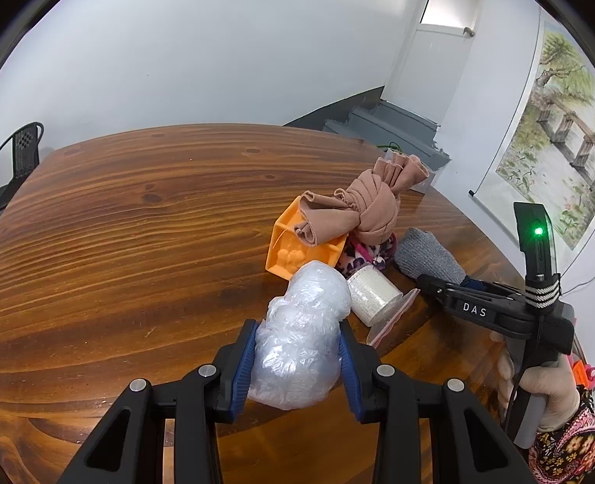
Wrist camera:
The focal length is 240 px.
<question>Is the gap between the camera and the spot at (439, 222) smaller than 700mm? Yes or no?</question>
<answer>yes</answer>
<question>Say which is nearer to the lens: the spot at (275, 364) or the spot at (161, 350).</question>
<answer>the spot at (275, 364)</answer>
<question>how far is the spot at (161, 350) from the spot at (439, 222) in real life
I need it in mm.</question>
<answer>approx. 479mm</answer>
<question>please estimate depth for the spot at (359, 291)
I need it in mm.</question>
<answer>approx. 177mm</answer>
